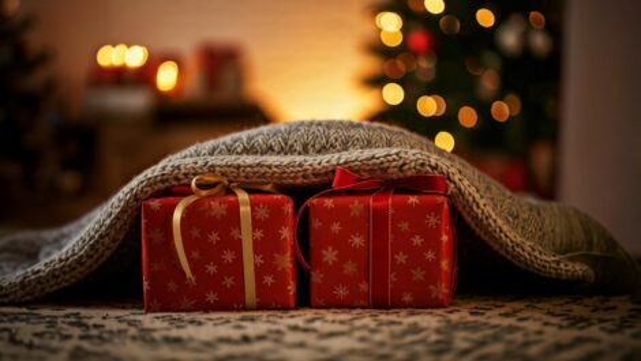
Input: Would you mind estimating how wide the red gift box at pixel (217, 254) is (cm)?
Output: 14.2
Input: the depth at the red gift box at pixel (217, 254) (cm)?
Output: 113.2
